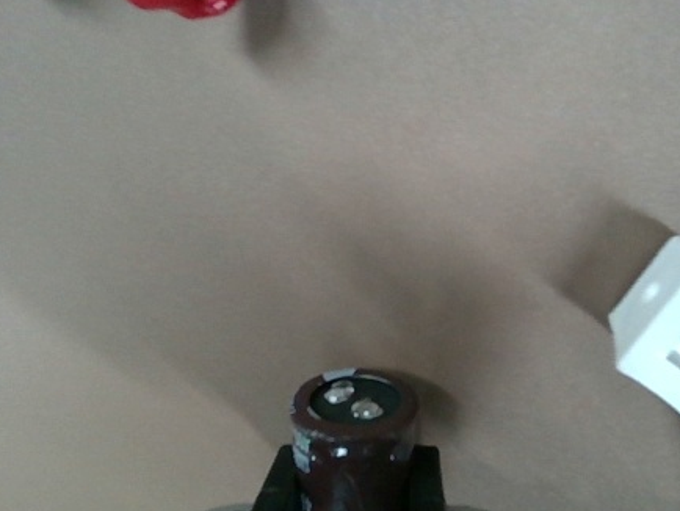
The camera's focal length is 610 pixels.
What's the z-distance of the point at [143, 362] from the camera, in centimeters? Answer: 18.5
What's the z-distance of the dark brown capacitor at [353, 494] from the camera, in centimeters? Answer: 13.3
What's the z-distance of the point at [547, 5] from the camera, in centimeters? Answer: 12.7
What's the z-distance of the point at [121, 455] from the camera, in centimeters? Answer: 19.8
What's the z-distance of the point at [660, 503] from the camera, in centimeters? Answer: 14.9
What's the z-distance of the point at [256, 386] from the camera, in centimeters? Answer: 17.6
